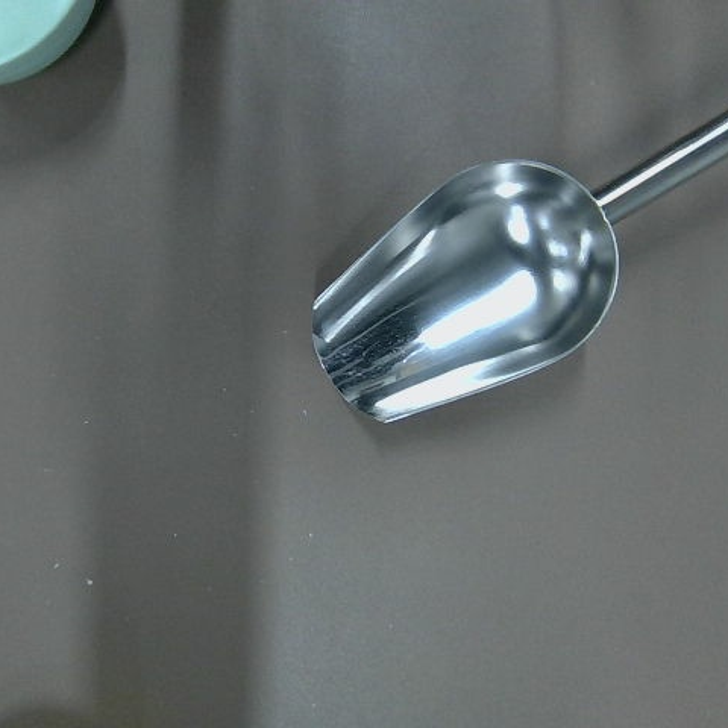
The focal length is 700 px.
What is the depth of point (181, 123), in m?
0.37
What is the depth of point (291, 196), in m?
0.37
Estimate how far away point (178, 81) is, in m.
0.37
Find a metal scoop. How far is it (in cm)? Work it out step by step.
Pixel: (472, 287)
Edge pixels: (509, 163), (610, 301)
Size in the image = √((610 - 509)² + (301 - 163)²) = 171 px
Physical size ≈ 8.0 cm
Distance = focal length · physical size / size in the image = 700 · 8.0 / 171 = 32.7 cm
